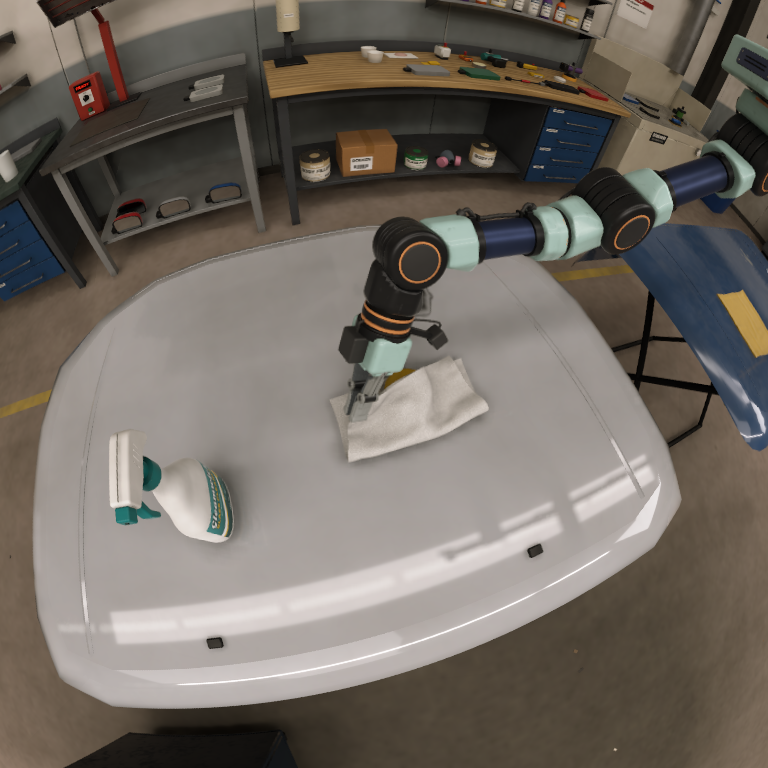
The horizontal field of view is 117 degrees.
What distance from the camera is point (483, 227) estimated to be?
0.40 metres

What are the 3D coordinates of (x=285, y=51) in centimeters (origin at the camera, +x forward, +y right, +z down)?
(150.2, -56.2, -189.7)

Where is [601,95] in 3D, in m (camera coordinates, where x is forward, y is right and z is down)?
(1.712, 1.473, -1.954)

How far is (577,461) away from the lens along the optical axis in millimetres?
582

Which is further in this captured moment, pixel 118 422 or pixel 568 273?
pixel 568 273

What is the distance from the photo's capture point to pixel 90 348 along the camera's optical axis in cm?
62.4

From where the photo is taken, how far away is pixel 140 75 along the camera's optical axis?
1.34 m

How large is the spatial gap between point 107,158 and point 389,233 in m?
2.63

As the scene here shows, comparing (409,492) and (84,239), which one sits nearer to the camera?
(409,492)

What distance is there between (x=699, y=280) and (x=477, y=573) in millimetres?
1121

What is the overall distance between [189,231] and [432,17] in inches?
82.62

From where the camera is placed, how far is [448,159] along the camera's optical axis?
206.0 cm

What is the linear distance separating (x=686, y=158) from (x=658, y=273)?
106.32 inches

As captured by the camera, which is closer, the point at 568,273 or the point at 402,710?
the point at 402,710

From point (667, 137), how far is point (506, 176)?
1.42 m

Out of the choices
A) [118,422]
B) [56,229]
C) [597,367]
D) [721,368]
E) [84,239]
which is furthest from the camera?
[84,239]

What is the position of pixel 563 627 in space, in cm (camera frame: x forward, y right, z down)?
(116.7, 71.9, 97.5)

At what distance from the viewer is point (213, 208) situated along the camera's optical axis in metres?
1.83

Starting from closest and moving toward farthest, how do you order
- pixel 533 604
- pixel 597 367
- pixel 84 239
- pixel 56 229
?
1. pixel 533 604
2. pixel 597 367
3. pixel 56 229
4. pixel 84 239

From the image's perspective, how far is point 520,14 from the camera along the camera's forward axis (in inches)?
55.65

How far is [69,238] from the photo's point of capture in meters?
1.68

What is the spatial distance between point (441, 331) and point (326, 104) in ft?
7.79

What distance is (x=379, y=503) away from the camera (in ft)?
1.76
